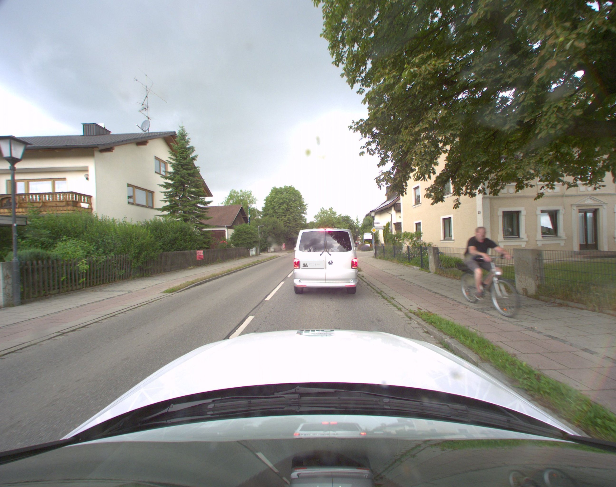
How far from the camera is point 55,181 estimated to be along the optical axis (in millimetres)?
13587

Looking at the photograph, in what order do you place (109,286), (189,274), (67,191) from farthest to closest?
(67,191), (189,274), (109,286)

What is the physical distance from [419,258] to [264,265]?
9.88 m

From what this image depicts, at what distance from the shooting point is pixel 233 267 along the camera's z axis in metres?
14.6

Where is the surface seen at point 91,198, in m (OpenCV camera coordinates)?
(-12.26, -2.39, 12.81)

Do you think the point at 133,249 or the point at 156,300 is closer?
the point at 156,300

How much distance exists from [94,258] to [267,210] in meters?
43.7

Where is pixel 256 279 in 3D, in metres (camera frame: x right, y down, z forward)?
(-2.45, 1.62, 10.07)

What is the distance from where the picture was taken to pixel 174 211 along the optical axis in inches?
668

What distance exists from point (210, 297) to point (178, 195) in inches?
499

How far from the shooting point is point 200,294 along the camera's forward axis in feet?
23.8

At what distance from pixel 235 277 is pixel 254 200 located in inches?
1664

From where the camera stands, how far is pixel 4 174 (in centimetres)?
1351

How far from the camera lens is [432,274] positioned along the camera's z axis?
31.5 ft

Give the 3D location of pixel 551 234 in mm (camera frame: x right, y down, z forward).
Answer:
(12189, -382, 11745)

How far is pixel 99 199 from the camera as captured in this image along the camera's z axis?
1304 centimetres

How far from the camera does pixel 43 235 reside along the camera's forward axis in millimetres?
9771

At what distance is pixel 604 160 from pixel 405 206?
54.4 feet

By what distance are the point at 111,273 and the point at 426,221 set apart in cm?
1811

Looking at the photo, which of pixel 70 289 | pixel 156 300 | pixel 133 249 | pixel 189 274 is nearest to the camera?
pixel 156 300

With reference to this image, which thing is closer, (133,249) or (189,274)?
(133,249)

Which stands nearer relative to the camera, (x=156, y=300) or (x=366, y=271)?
(x=156, y=300)

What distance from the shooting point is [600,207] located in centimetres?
1178
